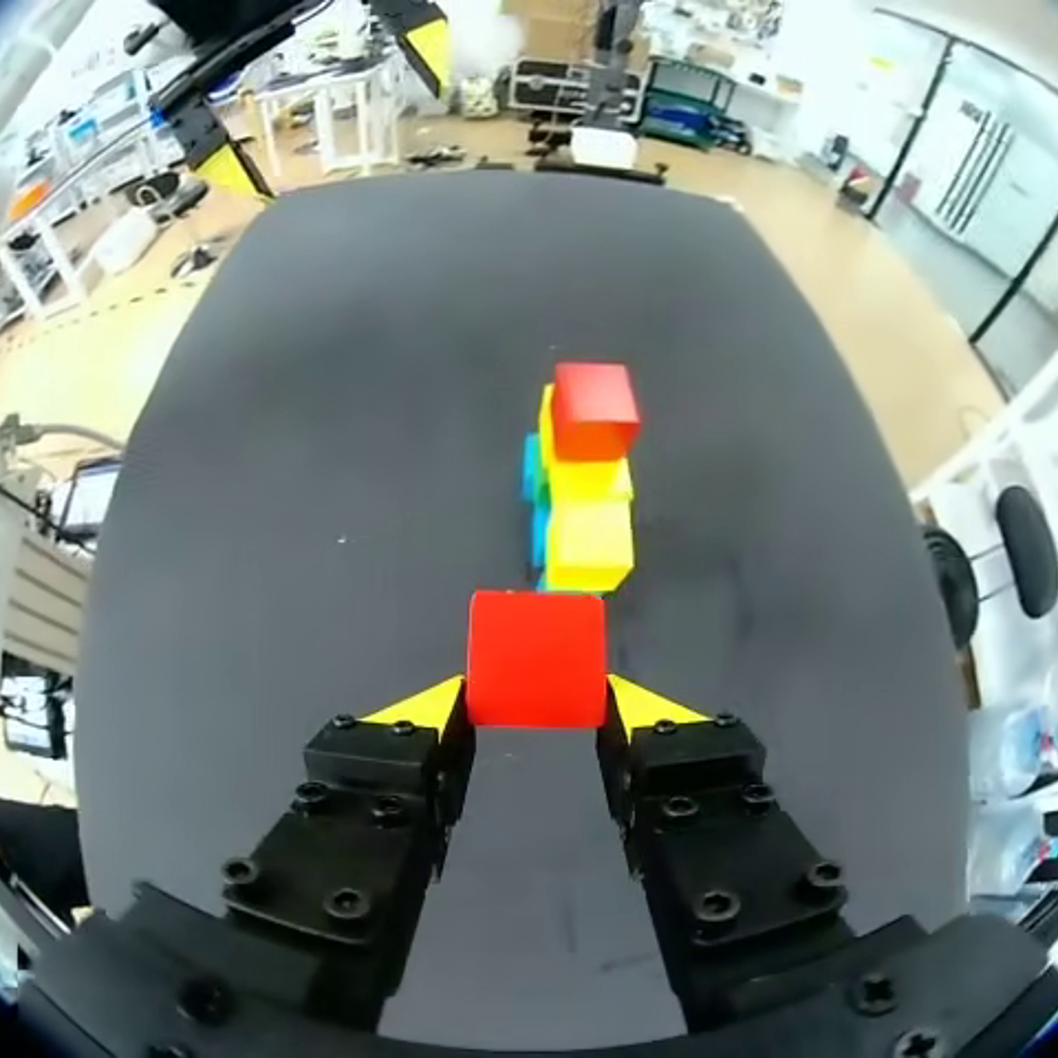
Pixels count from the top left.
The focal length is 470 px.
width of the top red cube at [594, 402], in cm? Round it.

3

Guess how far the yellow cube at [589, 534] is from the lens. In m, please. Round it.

0.18

